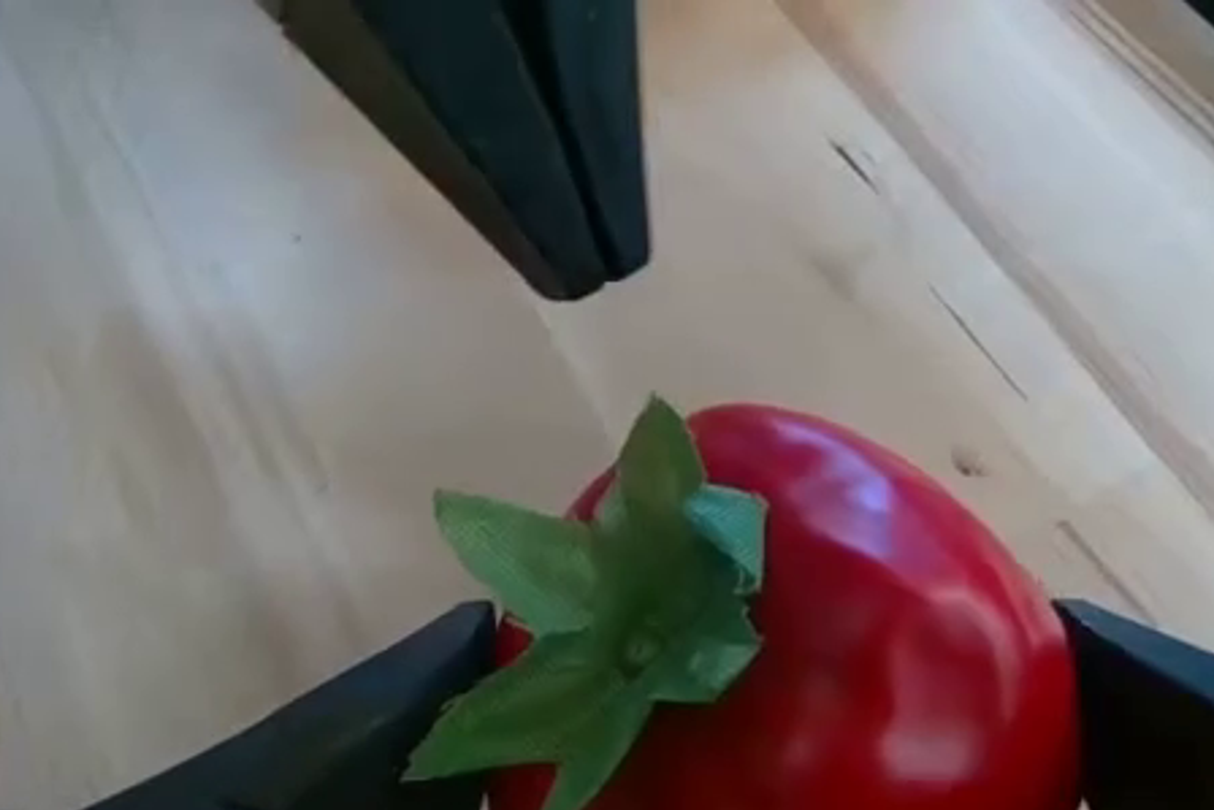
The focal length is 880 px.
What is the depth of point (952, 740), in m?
0.075
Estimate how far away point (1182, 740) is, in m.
0.080
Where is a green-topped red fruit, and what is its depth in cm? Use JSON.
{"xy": [765, 721], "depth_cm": 7.4}
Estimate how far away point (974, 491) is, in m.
0.157
